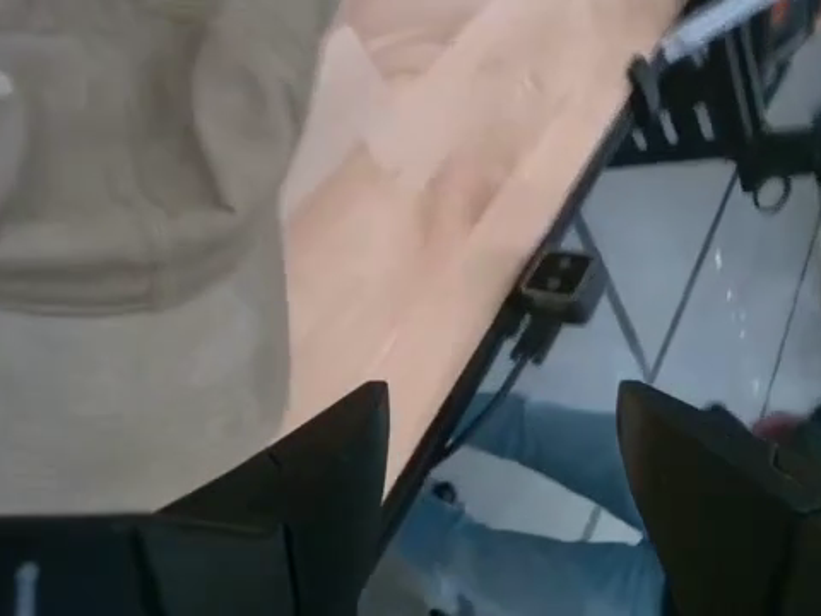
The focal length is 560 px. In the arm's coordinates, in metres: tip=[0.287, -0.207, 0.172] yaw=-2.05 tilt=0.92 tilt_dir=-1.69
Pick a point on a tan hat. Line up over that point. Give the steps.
Tan hat: pixel (103, 112)
Where the gripper would land: (187, 351)
Error right in the image ~ -0.028 m
Error up in the image ~ 0.075 m
Image right, in the arm's axes = (cos(yaw), sin(yaw)) = (cos(-2.05), sin(-2.05)) = (-0.461, -0.887)
Image up, in the arm's axes = (-sin(yaw), cos(yaw)) = (0.887, -0.461)
Move = error right * image right + error up * image up = -0.028 * (-0.461, -0.887) + 0.075 * (0.887, -0.461) = (0.079, -0.010) m
Goal = tip + move = (0.287, -0.207) + (0.079, -0.010) = (0.366, -0.217) m
Distance to move = sqrt(0.079**2 + (-0.010)**2) = 0.080 m
Already lined up (within 0.02 m)? 0.080 >= 0.02, so no
